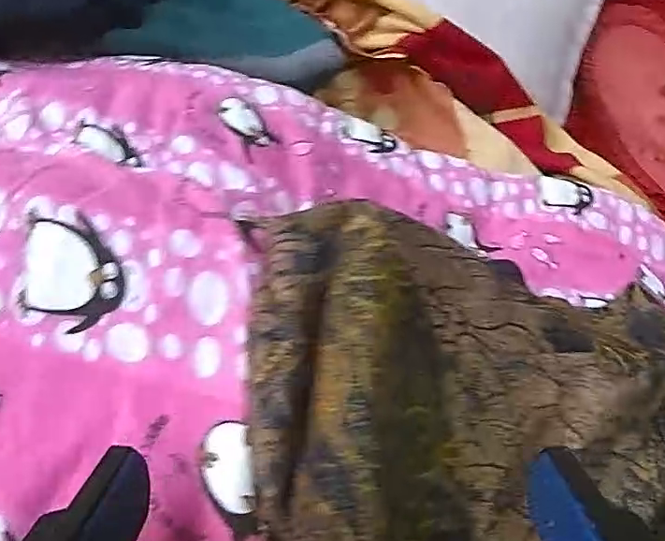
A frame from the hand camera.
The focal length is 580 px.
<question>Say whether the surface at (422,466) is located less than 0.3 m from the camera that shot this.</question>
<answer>Yep.</answer>
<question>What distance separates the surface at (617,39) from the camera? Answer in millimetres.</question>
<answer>Roughly 718 mm.</answer>
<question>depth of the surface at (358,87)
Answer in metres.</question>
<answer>Roughly 0.617 m.</answer>
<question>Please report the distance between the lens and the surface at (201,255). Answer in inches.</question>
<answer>Roughly 9.6 in.</answer>
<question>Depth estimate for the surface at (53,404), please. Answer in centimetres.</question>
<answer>Roughly 21.3 cm.</answer>
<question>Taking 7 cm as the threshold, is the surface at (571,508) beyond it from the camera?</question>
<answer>Yep.</answer>
